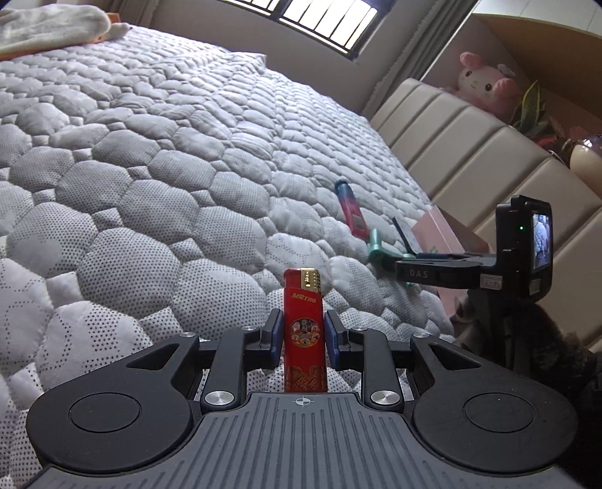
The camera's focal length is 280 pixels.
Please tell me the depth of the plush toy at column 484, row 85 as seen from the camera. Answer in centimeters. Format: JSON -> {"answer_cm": 93.6}
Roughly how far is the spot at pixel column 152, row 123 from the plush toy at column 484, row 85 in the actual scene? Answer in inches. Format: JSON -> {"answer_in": 53.0}
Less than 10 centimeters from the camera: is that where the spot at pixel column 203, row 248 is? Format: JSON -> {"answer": false}
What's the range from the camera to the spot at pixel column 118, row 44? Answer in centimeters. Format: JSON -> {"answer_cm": 53.2}
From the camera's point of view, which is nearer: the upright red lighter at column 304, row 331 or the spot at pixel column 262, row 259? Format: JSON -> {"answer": "upright red lighter at column 304, row 331"}
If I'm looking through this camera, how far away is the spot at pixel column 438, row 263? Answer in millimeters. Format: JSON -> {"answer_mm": 238}
